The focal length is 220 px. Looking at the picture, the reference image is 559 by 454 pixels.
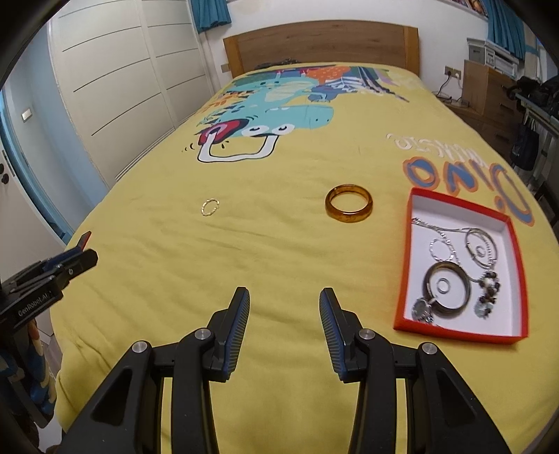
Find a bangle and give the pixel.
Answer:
(348, 208)

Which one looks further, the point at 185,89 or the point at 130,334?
the point at 185,89

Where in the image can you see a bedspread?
(279, 251)

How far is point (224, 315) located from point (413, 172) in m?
0.411

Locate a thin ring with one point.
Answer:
(210, 207)

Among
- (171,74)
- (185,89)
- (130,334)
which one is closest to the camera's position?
(130,334)

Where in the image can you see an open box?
(516, 275)

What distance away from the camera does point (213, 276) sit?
29.1cm

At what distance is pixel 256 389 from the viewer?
184mm

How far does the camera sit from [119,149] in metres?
0.885

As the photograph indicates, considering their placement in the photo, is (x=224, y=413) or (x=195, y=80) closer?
(x=224, y=413)

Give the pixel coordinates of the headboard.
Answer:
(321, 42)

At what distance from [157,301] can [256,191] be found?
0.829 feet

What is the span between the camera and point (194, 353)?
6.4 centimetres

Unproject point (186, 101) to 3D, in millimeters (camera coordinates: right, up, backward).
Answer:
(-777, 1088, -1326)

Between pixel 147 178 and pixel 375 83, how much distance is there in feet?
3.927

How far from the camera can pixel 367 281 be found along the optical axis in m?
0.241

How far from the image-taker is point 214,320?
8.7 centimetres

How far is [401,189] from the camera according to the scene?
325mm

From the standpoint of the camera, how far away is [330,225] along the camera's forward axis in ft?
1.001

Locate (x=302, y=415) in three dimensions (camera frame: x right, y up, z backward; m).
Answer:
(0.017, -0.174, -0.157)

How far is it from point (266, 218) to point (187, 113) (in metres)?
1.601
